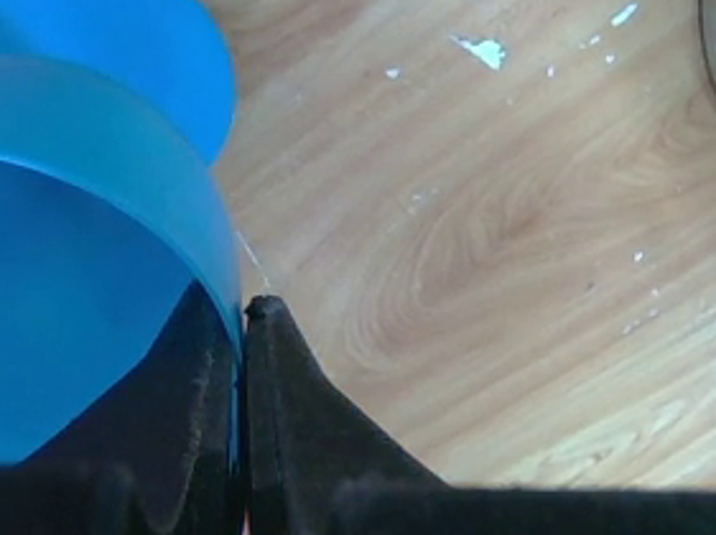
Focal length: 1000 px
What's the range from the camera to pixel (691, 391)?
It's 35.7 cm away.

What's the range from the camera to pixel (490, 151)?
It's 30.9 cm away.

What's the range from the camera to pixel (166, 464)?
It's 8.3 cm away.

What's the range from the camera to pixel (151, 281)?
It's 18.5 cm away.

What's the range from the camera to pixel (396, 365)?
It's 33.4 cm away.

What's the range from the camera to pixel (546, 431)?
It's 35.4 cm away.

